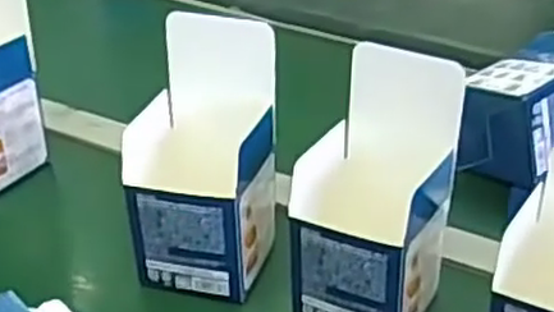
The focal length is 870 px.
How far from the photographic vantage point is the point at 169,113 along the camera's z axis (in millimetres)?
659

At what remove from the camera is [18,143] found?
75.7 cm

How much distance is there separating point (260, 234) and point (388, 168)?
11.3 centimetres

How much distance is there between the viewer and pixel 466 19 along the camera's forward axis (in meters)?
0.988

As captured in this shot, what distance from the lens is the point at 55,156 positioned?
0.839 meters

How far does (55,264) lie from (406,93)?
0.387 meters

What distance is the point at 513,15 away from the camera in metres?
0.983

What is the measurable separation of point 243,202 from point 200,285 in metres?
0.075

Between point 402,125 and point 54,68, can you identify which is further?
point 54,68

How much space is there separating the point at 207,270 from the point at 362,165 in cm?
13.3

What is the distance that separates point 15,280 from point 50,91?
1.488 ft

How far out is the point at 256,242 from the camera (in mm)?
639

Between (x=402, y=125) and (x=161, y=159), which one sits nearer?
(x=402, y=125)

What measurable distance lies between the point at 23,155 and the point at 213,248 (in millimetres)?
238

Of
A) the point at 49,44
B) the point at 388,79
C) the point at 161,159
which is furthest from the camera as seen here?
the point at 49,44

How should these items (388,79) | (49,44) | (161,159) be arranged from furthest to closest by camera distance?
(49,44)
(161,159)
(388,79)

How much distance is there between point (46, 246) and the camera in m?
0.796

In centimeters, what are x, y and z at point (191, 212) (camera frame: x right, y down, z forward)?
(-5.8, 3.9, 60.4)

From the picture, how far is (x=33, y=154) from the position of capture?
2.529 ft

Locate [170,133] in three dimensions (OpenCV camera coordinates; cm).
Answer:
(-8.0, -1.7, 66.6)

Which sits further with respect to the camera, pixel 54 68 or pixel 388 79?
pixel 54 68

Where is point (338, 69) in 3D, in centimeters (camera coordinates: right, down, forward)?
(4.2, -5.9, 60.0)

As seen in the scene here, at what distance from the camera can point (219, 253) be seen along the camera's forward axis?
0.612 m
